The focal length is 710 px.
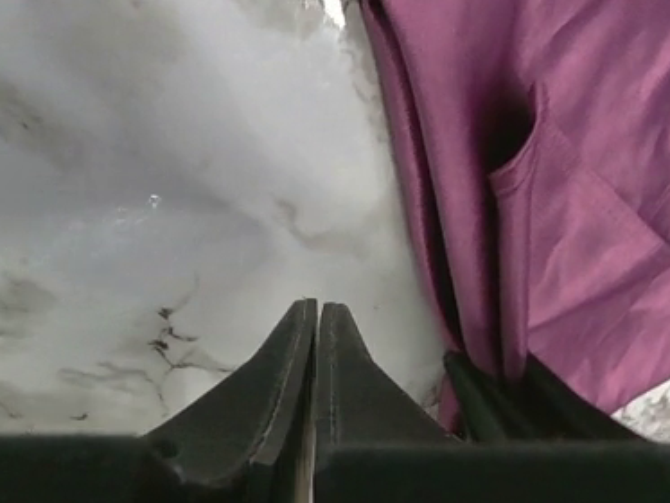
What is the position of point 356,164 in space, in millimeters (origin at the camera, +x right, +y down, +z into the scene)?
(5, -22, 175)

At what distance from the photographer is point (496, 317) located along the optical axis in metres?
0.214

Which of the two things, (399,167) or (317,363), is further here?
(399,167)

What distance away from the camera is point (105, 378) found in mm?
174

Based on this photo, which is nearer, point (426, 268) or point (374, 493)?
point (374, 493)

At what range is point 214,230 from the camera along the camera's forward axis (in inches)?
6.49

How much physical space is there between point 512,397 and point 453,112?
109 millimetres

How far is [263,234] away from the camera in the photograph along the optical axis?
173 mm

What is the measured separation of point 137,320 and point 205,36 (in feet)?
0.230

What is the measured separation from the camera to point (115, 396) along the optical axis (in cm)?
17.9

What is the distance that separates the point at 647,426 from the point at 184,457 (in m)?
0.390

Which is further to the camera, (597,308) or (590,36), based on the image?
(597,308)

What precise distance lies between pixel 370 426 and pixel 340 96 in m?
0.097

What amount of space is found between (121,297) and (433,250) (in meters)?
0.087

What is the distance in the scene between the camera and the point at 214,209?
16.1cm

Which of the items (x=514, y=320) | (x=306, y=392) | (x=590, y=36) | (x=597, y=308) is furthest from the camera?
(x=597, y=308)

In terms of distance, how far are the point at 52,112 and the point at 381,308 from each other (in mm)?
115

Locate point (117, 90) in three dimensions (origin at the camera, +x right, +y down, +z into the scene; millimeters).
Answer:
(-41, -31, 134)

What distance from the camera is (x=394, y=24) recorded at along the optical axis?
150mm

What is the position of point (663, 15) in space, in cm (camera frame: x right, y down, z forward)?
(9.6, -6.9, 19.9)

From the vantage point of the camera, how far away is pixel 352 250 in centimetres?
19.2

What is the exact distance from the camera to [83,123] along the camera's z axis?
134 millimetres

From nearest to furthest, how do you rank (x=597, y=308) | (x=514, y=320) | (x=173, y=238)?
1. (x=173, y=238)
2. (x=514, y=320)
3. (x=597, y=308)
